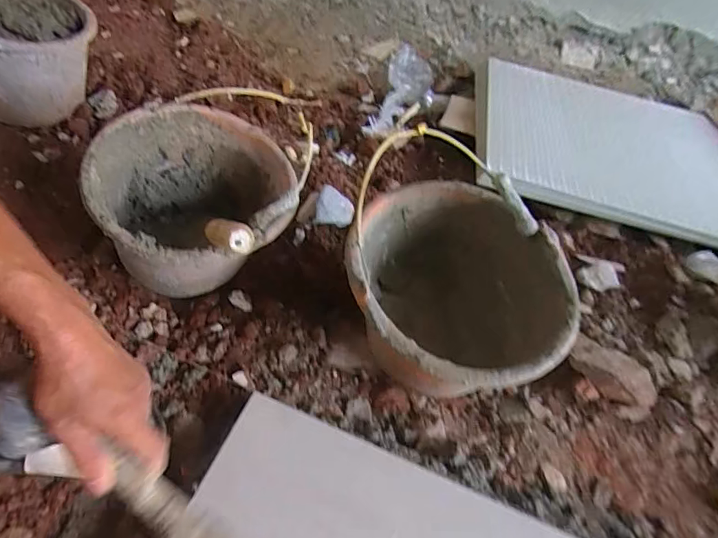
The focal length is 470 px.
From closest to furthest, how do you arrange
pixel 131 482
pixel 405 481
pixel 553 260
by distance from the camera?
1. pixel 131 482
2. pixel 405 481
3. pixel 553 260

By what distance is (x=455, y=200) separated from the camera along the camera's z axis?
66.1 cm

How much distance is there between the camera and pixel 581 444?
2.157 ft

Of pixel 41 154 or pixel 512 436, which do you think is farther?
pixel 41 154

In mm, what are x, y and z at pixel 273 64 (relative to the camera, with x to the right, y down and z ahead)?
(-245, -580, 1309)

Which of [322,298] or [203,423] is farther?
[322,298]

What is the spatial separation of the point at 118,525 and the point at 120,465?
22.3 centimetres

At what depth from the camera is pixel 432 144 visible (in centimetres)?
106.8

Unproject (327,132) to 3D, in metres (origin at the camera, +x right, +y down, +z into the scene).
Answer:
(-0.080, -0.331, 1.129)

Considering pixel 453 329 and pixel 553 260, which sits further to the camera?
pixel 453 329

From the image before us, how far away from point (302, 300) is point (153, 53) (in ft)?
2.65

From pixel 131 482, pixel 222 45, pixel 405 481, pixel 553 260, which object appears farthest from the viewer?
pixel 222 45

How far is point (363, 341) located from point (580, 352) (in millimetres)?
319

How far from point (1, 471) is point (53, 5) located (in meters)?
0.82

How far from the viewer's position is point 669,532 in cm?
59.5

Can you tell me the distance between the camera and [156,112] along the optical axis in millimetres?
638

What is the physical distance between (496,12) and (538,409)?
131.7cm

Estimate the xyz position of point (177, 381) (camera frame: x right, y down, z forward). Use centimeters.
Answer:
(-24.0, 14.8, 59.4)

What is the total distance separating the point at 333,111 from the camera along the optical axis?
1.17 meters

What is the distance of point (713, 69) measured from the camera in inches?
57.47

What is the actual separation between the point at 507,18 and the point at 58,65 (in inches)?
51.84

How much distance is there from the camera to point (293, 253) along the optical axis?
0.83 metres

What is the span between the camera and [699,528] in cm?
62.3
